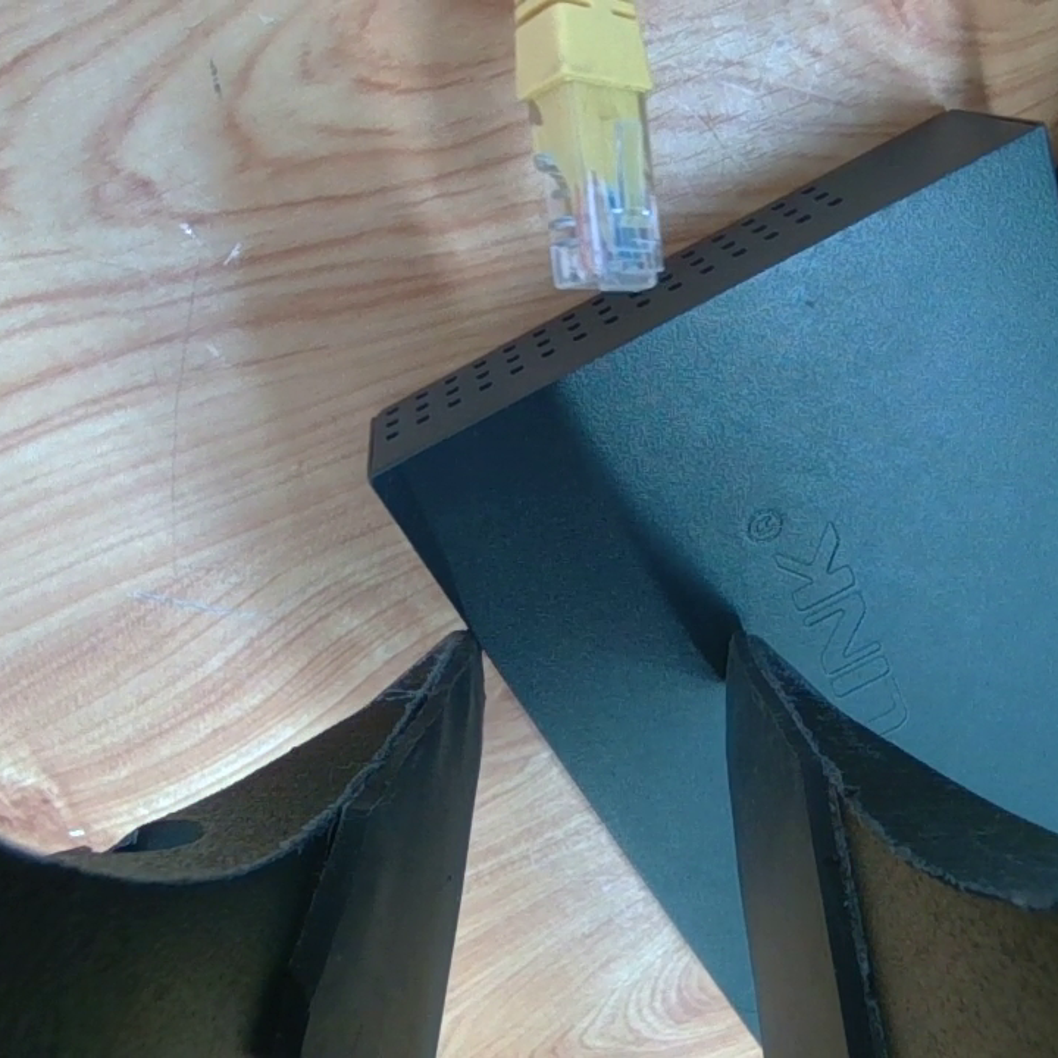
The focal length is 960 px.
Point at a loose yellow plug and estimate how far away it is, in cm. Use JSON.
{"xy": [594, 177], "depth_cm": 10.6}
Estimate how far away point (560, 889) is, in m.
0.20
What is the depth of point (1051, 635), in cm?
16.1
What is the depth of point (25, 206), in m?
0.13
